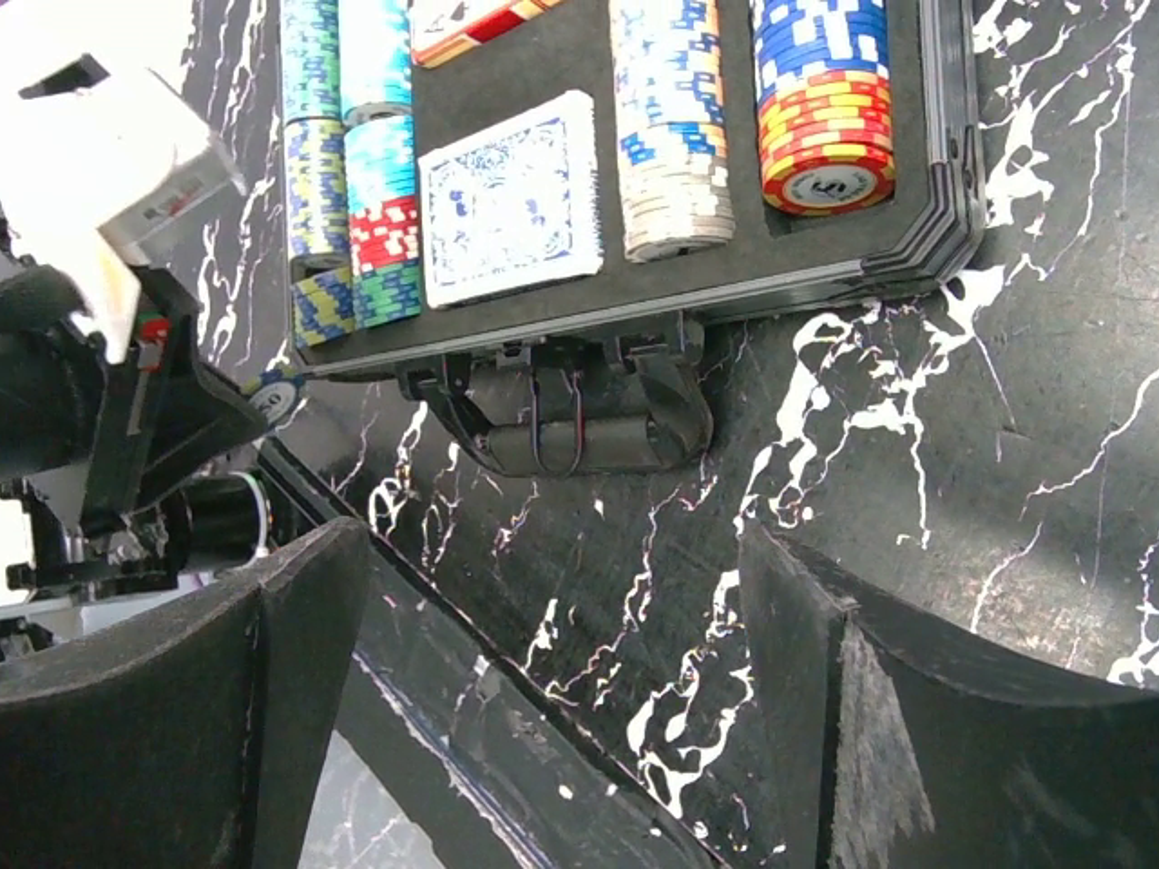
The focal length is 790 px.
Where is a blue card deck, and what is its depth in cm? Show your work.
Location: (515, 200)
Endpoints: (503, 122), (517, 288)
Size in the image = √((517 - 503)² + (288 - 122)²) = 167 px
Real size ≈ 6.6 cm
Distance = focal length · real size / size in the image = 790 · 6.6 / 167 = 31.2 cm
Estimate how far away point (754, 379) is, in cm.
30.8
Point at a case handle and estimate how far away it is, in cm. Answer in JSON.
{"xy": [582, 417], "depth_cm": 33.3}
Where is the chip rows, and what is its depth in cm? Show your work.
Location: (672, 127)
Endpoints: (616, 132), (723, 125)
Size in the image = √((723 - 616)² + (132 - 125)²) = 107 px
Real size ≈ 3.5 cm
Distance = focal length · real size / size in the image = 790 · 3.5 / 107 = 25.8 cm
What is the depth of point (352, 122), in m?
0.358
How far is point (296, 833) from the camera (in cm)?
11.4
